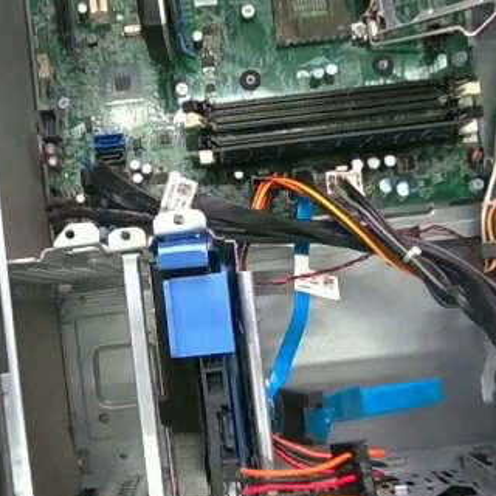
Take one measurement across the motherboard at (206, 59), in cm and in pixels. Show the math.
True size ≈ 24.3 cm
Edges: (36, 59), (471, 59)
Size in pixels = 471 − 36 = 435 px
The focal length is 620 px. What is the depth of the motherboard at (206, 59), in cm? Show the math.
Distance = focal length × true size ÷ size in pixels = 620 × 24.3 ÷ 435 = 34.6 cm
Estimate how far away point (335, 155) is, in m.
0.34
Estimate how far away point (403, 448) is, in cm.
35.7
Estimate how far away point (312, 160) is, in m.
0.34
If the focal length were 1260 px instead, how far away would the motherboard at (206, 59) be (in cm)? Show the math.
Distance = focal length × true size ÷ size in pixels = 1260 × 24.3 ÷ 435 = 70.4 cm
